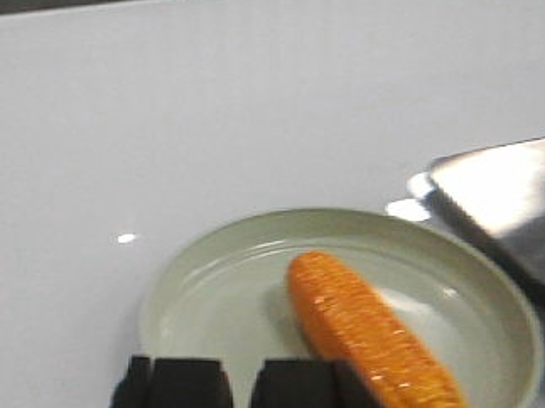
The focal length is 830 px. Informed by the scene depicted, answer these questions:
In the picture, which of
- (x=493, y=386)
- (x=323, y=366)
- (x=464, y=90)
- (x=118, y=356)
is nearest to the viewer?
(x=323, y=366)

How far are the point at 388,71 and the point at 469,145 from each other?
141 millimetres

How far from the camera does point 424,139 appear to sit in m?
0.63

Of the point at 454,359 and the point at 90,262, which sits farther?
the point at 90,262

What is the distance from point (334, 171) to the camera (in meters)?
0.59

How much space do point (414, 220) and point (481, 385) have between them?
15.1 cm

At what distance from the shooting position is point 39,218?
0.54 meters

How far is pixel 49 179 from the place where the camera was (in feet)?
1.92

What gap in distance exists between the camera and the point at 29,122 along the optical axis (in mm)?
657

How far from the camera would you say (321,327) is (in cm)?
40.2

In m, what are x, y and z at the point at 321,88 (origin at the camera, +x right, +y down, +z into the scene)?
(0.041, -0.098, 0.706)

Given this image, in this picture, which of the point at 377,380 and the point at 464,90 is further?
the point at 464,90

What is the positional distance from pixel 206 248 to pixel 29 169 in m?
0.19

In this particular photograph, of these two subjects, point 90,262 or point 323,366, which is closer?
point 323,366

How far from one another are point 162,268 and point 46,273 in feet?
0.29

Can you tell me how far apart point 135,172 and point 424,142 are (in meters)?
0.22

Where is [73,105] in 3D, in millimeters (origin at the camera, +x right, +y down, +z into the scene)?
(-165, -82, 683)

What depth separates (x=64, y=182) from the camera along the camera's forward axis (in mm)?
580

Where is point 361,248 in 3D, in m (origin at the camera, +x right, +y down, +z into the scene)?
(0.053, 0.027, 0.494)

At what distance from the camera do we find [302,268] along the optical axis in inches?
16.90

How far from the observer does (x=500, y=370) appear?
1.342ft

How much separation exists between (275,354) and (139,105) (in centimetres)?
32.4

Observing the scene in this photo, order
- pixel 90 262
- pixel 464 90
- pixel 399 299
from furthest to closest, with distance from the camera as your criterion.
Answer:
pixel 464 90, pixel 90 262, pixel 399 299
